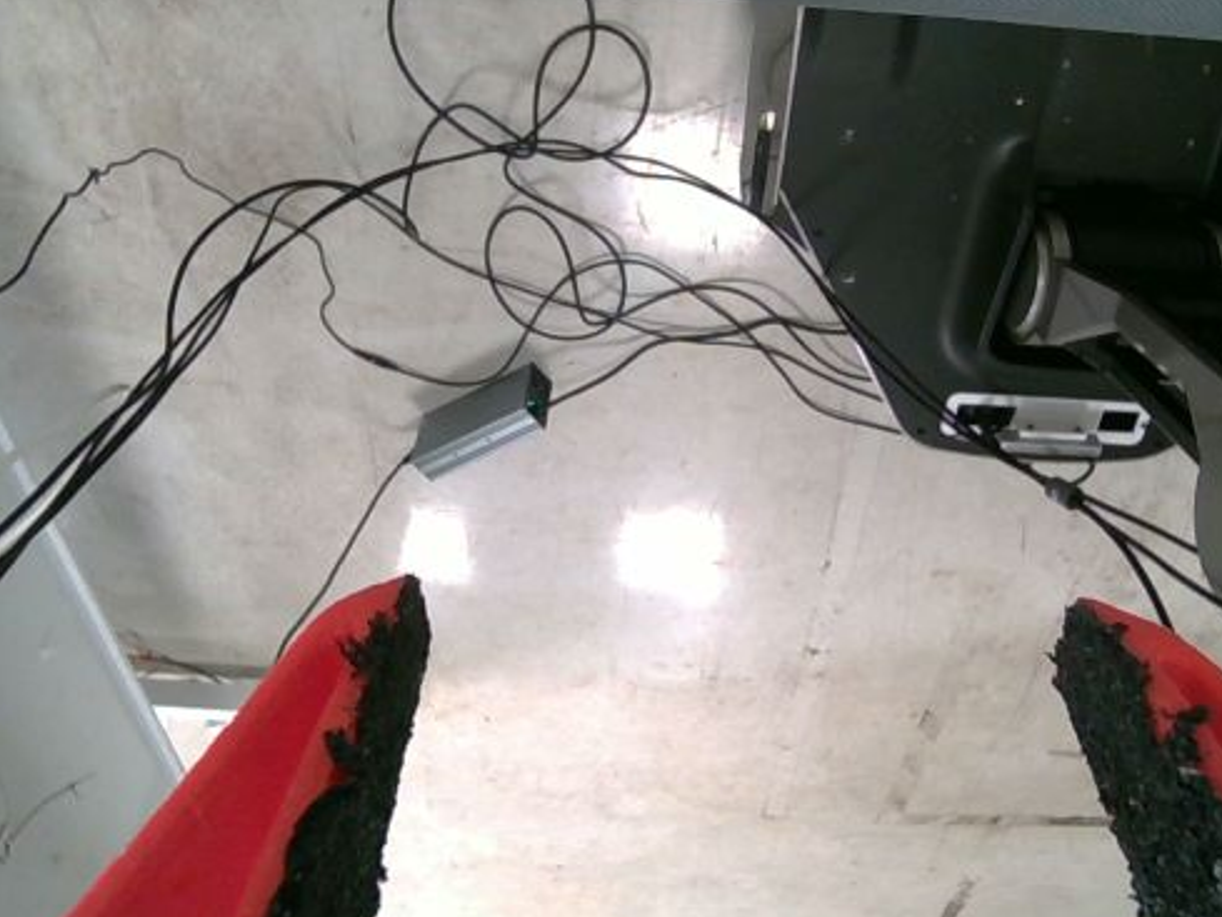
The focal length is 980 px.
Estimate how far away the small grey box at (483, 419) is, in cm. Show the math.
Actual size ≈ 22.1 cm
Endpoints: (410, 454), (551, 388)
Size in pixels = √((551 − 410)² + (454 − 388)²) = 156 px
Distance = focal length × actual size / size in pixels = 980 × 22.1 / 156 = 138.8 cm
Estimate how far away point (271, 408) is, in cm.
146.3
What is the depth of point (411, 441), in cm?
150.0
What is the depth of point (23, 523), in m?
0.679
